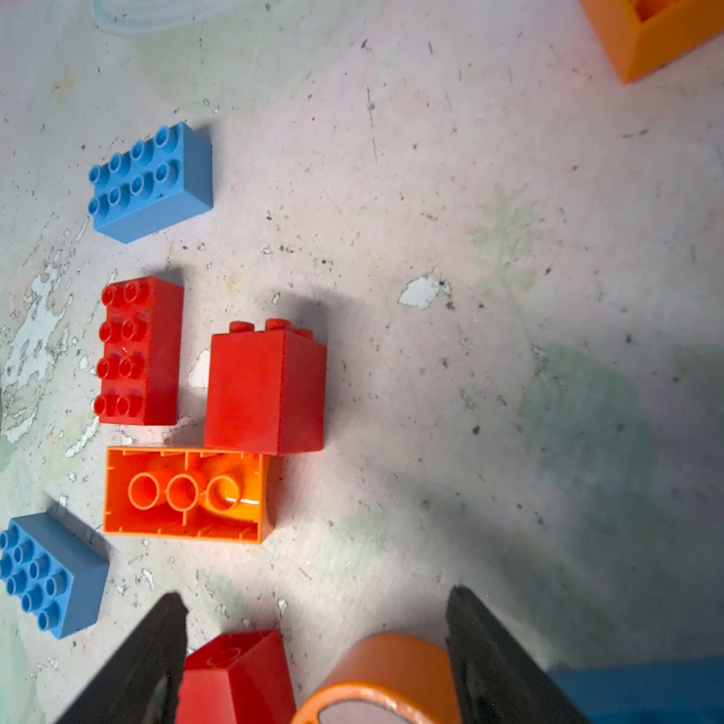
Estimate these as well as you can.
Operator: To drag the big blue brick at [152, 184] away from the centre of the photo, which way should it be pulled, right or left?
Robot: left
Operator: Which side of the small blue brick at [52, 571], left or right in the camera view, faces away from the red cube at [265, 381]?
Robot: left
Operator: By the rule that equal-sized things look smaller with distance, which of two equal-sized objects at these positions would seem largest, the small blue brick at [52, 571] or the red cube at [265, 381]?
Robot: the red cube
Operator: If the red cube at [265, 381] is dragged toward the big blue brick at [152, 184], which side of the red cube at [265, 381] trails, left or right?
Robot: right
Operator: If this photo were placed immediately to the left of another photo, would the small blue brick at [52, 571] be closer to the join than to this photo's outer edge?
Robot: no
